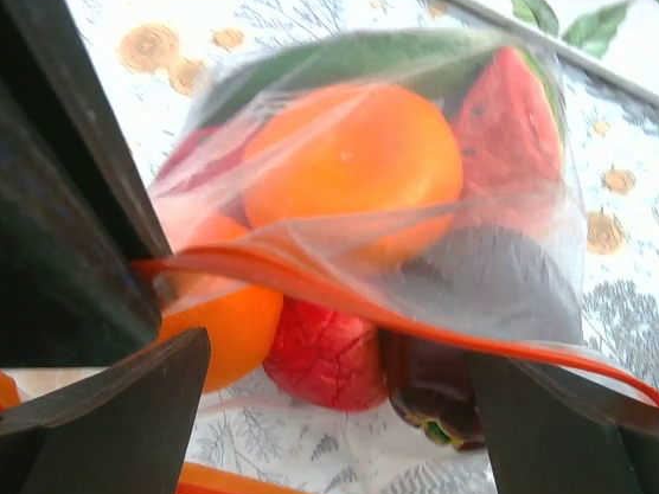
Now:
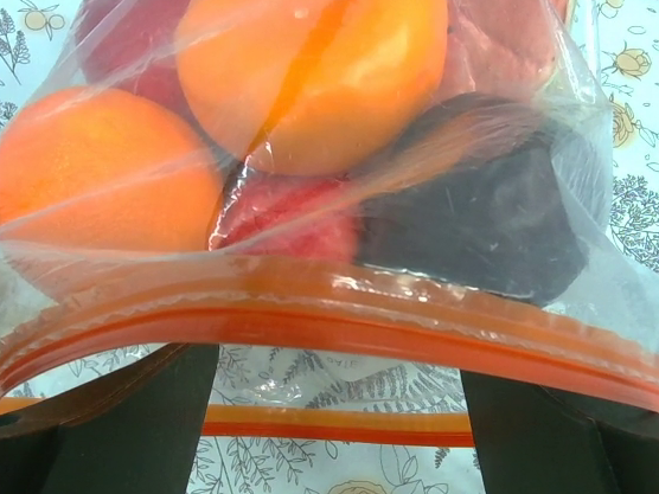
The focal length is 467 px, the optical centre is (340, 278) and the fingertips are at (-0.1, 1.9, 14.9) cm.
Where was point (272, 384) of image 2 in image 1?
[301, 464]
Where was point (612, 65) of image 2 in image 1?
[600, 183]
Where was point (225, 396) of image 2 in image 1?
[259, 469]
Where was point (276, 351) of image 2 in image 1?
[305, 430]
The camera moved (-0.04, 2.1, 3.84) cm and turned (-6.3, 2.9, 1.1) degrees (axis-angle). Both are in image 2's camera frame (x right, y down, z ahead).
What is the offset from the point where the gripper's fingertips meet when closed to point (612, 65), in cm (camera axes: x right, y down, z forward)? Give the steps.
Same point in image 1: (600, 183)
Lens distortion: small
Without the rotation = (600, 183) rotated by (6.3, -2.9, -1.1) degrees = (575, 127)
Disparity in y = 127 - 65 = 62 px
Pixels from centre = 127 - 278 = -151 px
Depth = (focal length * move down - pixels from centre * move ahead) / disparity = (467 * 2.1 - (-151) * 3.84) / 62 = (980.7 - (-579.84)) / 62 = 1560.54 / 62 = 25.2 cm
Right of the camera ~ 14.9 cm
Down from the camera ~ -11.7 cm
From the fingertips = (right, down, depth) - fingertips = (14.9, -11.7, 25.2) - (-0.1, 1.9, 14.9) = (15.0, -13.6, 10.3) cm
Between the fingers? no
